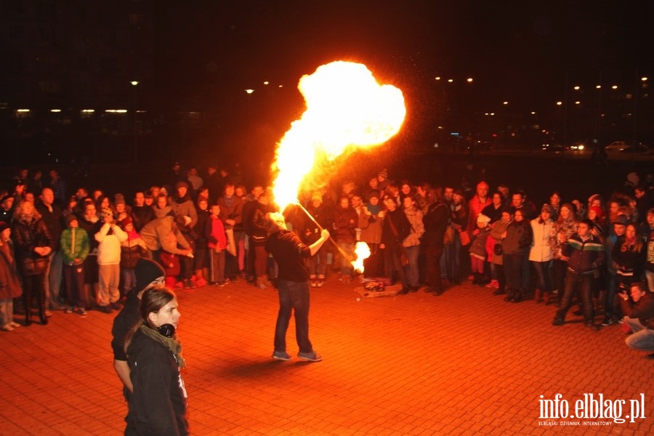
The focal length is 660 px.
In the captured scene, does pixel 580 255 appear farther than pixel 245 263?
No

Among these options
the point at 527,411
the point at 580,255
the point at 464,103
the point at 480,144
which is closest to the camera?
the point at 527,411

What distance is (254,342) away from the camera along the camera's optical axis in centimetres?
975

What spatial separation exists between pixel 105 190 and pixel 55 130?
12674 mm

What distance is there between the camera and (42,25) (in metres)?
57.0

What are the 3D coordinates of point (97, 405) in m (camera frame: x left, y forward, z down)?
(2.58, 7.37, 2.11)

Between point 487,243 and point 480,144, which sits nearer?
point 487,243

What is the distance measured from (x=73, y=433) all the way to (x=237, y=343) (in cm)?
330

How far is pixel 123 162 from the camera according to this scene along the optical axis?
1752 inches

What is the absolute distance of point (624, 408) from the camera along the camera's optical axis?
722 cm

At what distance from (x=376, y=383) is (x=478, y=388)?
1.23 metres

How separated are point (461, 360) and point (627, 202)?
5.41 meters

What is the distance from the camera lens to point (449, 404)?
24.3 ft

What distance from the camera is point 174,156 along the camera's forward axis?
151 ft

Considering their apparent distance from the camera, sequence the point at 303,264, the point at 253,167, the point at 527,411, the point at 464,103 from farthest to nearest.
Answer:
the point at 464,103, the point at 253,167, the point at 303,264, the point at 527,411

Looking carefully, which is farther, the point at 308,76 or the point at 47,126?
the point at 47,126

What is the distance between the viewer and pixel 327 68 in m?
11.9

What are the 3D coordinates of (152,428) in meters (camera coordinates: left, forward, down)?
(0.98, 3.71, 1.19)

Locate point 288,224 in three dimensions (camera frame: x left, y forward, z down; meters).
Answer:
(0.77, 13.20, 0.14)

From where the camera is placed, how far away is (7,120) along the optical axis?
143 ft

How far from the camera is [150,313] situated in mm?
3988

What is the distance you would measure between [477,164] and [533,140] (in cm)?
3267

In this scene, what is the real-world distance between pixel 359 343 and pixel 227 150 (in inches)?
1419
